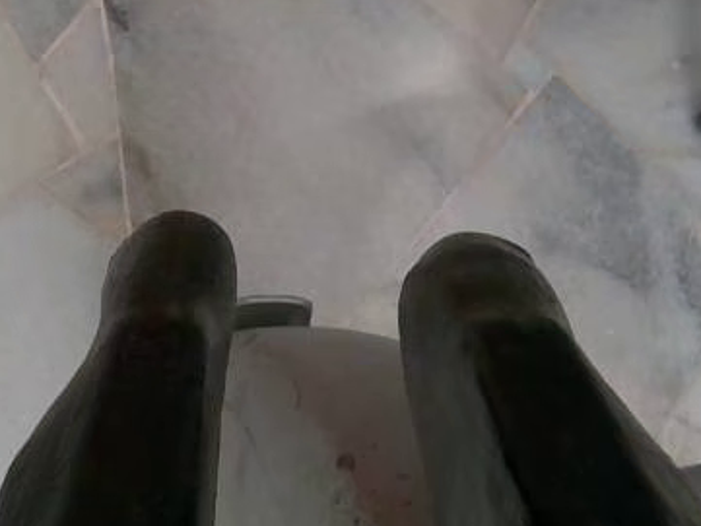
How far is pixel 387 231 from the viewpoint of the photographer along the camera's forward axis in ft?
2.19

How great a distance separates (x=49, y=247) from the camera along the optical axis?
599 millimetres

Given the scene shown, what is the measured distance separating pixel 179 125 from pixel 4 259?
0.17 meters

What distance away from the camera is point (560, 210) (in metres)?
0.71

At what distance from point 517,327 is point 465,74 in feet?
2.08

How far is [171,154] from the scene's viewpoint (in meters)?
0.62

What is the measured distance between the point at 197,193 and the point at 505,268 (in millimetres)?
557

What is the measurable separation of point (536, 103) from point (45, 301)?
0.44 meters

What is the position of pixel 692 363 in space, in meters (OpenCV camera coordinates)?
(0.301, 0.089, 0.740)

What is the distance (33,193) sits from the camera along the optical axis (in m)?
0.60

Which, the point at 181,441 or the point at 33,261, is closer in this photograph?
the point at 181,441

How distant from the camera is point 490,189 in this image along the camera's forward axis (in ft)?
2.26

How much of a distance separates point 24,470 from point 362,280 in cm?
60.0

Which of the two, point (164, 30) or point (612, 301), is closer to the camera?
point (164, 30)

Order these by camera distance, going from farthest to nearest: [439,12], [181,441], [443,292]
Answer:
[439,12] → [443,292] → [181,441]

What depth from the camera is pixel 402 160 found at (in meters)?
0.67

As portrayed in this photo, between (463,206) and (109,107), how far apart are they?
0.30m

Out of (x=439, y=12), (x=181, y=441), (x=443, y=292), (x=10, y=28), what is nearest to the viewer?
(x=181, y=441)

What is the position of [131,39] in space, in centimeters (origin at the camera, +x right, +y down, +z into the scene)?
(-17.6, -17.9, 61.4)

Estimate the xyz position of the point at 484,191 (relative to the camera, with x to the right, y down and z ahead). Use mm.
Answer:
(112, -62, 688)

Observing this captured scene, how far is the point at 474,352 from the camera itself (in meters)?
0.08

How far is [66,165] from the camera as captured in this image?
0.60 meters
